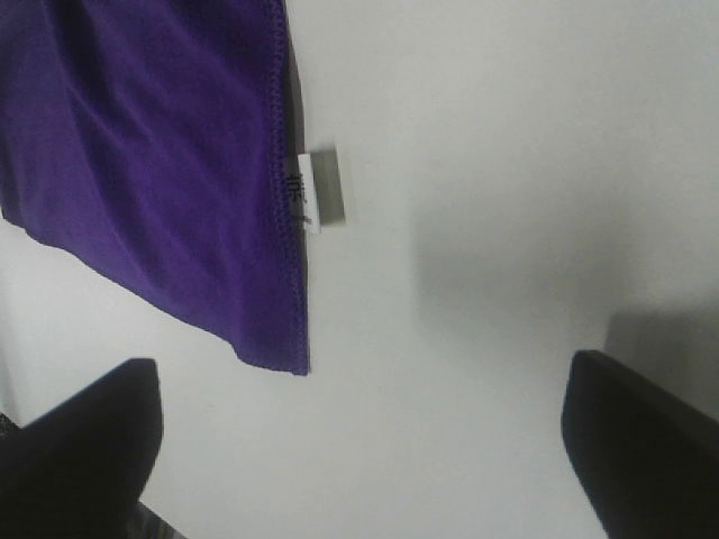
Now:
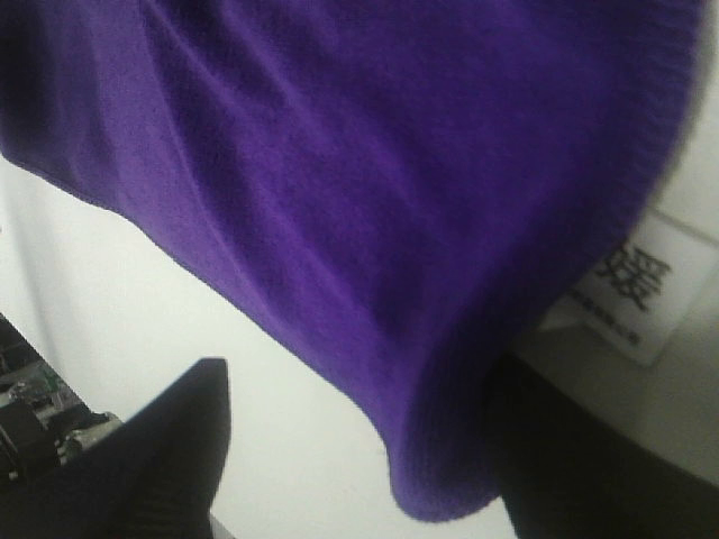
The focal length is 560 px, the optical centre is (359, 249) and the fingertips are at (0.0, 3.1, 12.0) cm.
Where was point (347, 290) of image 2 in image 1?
[187, 249]
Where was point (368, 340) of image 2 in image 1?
[202, 280]
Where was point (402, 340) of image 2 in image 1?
[217, 272]
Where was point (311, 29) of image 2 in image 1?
[157, 96]
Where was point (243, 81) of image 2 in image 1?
[125, 130]
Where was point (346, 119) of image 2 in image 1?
[174, 142]
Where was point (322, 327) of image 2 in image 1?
[180, 283]
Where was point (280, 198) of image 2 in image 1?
[151, 201]
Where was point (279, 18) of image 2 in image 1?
[141, 91]
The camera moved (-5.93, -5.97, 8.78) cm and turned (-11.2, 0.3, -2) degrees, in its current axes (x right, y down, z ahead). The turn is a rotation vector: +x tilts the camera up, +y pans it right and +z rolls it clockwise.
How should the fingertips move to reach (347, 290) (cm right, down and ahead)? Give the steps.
Same point in image 1: (187, 249)
Lens distortion: small
Corrected for the turn = (187, 249) rotated by (11.2, -0.3, 2) degrees = (182, 132)
Shift in x = 182 - 347 = -165 px
Pixels from centre = 182 - 359 = -177 px
Depth = (focal length * move right - pixels from centre * move ahead) / shift = (560 * (-5.93) - (-177) * 8.78) / (-165) = (-3320.8 - (-1554.06)) / (-165) = -1766.74 / (-165) = 10.7 cm
Right of the camera = (x - centre x) * depth / focal length = (347 - 359) * 10.7 / 560 = -0.2 cm
Down from the camera = (y - centre y) * depth / focal length = (290 - 249) * 10.7 / 560 = 0.8 cm
From the fingertips = (right, down, depth) - fingertips = (-0.2, 0.8, 10.7) - (0.0, 3.1, 12.0) = (-0.2, -2.3, -1.3) cm
Between the fingers? no
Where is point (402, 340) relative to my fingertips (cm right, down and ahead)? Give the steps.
Same point in image 1: (217, 272)
Lens distortion: small
Corrected for the turn = (217, 272) rotated by (11.2, -0.3, 2) degrees = (213, 157)
Shift in x = 213 - 402 = -189 px
Pixels from centre = 213 - 359 = -146 px
Depth = (focal length * move right - pixels from centre * move ahead) / shift = (560 * (-5.93) - (-146) * 8.78) / (-189) = (-3320.8 - (-1281.88)) / (-189) = -2038.92 / (-189) = 10.8 cm
Right of the camera = (x - centre x) * depth / focal length = (402 - 359) * 10.8 / 560 = 0.8 cm
Down from the camera = (y - centre y) * depth / focal length = (340 - 249) * 10.8 / 560 = 1.8 cm
From the fingertips = (right, down, depth) - fingertips = (0.8, 1.8, 10.8) - (0.0, 3.1, 12.0) = (0.8, -1.3, -1.2) cm
Between the fingers? maybe
